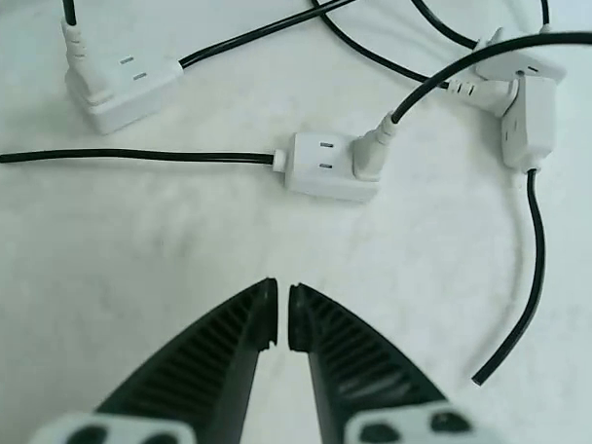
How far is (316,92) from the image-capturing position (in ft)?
0.863

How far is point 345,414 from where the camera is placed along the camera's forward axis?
81 millimetres

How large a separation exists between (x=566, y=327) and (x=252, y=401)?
0.554ft

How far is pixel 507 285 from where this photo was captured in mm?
234

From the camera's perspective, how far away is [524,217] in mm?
255

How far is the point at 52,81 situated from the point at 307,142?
13.6 cm

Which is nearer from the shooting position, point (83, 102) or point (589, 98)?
point (83, 102)

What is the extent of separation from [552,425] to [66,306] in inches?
9.08

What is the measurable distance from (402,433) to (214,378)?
0.039 metres

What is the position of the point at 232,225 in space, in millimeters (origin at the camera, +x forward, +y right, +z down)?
(219, -32, 2)

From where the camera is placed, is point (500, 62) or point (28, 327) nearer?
point (28, 327)

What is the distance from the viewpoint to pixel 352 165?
222 mm

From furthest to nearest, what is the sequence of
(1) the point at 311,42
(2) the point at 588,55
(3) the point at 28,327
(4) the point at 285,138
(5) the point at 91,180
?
1. (2) the point at 588,55
2. (1) the point at 311,42
3. (4) the point at 285,138
4. (5) the point at 91,180
5. (3) the point at 28,327

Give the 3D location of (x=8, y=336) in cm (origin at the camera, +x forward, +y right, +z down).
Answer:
(18.2, -11.7, 4.7)

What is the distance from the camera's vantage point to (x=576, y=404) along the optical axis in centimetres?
21.4

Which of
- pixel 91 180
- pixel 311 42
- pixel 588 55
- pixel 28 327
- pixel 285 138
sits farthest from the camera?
pixel 588 55

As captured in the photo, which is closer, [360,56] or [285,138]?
[285,138]

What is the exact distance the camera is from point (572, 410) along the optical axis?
21.2 cm

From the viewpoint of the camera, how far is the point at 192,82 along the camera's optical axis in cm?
24.9

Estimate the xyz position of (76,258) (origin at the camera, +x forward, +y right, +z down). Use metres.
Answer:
(0.199, -0.098, 0.016)

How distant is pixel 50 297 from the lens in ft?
0.626

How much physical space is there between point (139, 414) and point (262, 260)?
136 mm

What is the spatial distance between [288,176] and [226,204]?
35 millimetres
